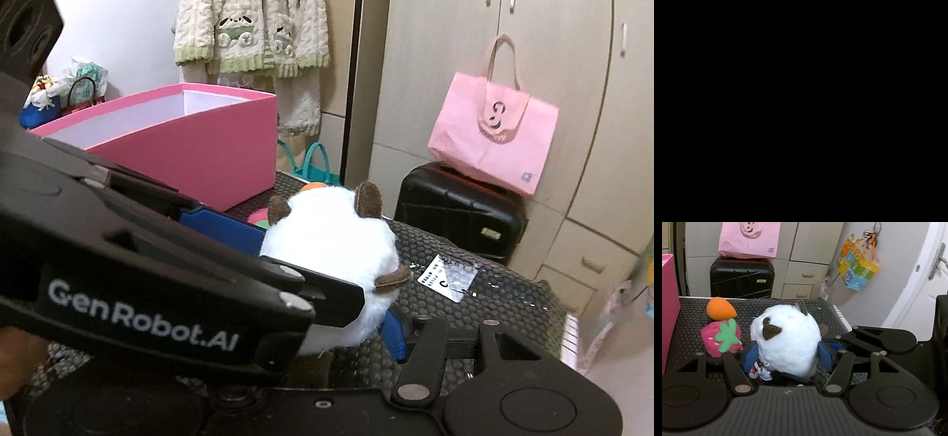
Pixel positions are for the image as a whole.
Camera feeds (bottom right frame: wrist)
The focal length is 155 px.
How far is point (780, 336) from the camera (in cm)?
14.0
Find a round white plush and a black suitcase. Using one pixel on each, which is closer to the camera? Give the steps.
Round white plush: at (787, 339), depth ≈ 13.9 cm
Black suitcase: at (741, 279), depth ≈ 76.3 cm
Depths: 13.9 < 76.3
Closer: round white plush
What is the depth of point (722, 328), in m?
0.192
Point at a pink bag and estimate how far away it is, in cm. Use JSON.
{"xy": [750, 234], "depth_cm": 72.6}
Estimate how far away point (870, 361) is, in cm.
8.6
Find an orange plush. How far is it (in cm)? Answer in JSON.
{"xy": [721, 308], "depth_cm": 23.3}
